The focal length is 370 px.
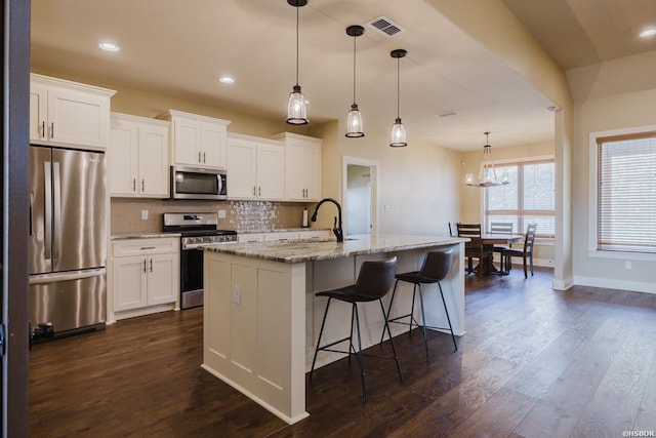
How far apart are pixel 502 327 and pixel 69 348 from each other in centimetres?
387

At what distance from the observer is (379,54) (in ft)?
11.5

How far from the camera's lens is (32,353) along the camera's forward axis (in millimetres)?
3023

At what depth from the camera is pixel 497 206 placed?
840cm

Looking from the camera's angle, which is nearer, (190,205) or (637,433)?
(637,433)

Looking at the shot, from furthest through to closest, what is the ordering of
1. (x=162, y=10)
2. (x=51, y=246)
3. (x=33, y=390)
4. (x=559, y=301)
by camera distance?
(x=559, y=301)
(x=51, y=246)
(x=162, y=10)
(x=33, y=390)

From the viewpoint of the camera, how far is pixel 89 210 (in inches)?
138

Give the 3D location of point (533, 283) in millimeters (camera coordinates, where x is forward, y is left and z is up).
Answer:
(5805, -3203, -1006)

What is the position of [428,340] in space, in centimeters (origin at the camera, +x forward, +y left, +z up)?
(328, -89, -107)

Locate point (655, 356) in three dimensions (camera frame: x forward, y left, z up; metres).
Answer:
(2.87, -2.53, -1.06)

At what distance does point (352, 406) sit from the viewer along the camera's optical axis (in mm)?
2152

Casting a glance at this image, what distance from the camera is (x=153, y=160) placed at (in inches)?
171

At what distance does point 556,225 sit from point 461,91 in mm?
2479

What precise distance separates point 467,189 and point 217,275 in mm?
7643

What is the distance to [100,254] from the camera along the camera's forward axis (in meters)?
3.61

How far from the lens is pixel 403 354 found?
294cm

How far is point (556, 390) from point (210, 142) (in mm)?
4325

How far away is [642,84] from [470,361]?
4.78m

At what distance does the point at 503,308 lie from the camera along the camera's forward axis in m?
4.32

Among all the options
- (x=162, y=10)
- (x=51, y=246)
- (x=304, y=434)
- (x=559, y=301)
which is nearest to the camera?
(x=304, y=434)

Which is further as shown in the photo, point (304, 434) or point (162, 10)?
point (162, 10)

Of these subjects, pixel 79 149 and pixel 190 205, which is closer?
pixel 79 149

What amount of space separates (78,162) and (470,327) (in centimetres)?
401
